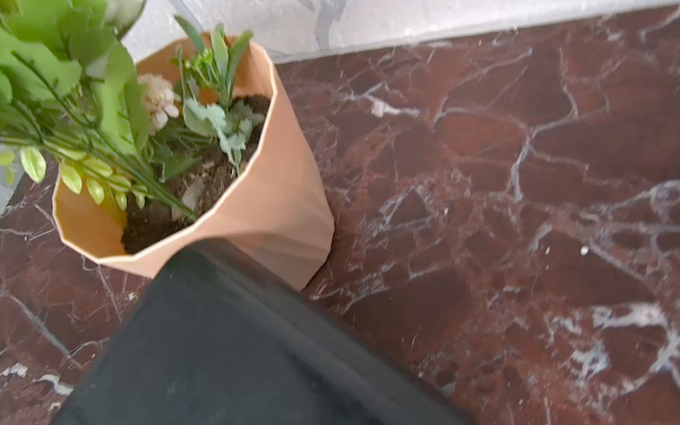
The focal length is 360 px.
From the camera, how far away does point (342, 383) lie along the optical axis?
0.161 meters

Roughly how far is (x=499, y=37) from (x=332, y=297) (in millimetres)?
359

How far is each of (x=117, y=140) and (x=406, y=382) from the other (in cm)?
24.4

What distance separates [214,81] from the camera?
0.321 metres

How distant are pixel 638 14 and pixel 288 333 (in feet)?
1.628

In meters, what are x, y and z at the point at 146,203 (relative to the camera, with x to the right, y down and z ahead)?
(-0.174, -0.006, 0.341)

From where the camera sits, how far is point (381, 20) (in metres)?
0.526

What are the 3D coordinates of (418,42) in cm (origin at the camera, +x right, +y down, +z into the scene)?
(10.7, -20.9, 50.5)

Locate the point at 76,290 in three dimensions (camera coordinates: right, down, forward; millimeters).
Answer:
(-367, 103, 518)

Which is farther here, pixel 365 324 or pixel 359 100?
pixel 359 100

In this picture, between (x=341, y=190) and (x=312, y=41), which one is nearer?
(x=341, y=190)

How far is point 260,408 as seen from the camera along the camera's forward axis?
0.546ft

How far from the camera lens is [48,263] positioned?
56.3 centimetres

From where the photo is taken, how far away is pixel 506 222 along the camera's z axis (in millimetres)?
352

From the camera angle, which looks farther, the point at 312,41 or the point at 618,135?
the point at 312,41

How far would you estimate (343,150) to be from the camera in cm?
46.5

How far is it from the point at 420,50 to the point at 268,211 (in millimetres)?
338

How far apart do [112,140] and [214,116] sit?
7.1 cm

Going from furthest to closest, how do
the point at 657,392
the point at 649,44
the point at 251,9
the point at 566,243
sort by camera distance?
1. the point at 251,9
2. the point at 649,44
3. the point at 566,243
4. the point at 657,392

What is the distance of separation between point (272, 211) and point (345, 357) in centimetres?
13.7

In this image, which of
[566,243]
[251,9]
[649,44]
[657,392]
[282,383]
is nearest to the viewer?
[282,383]

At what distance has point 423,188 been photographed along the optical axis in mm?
401

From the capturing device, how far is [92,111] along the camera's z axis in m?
0.256
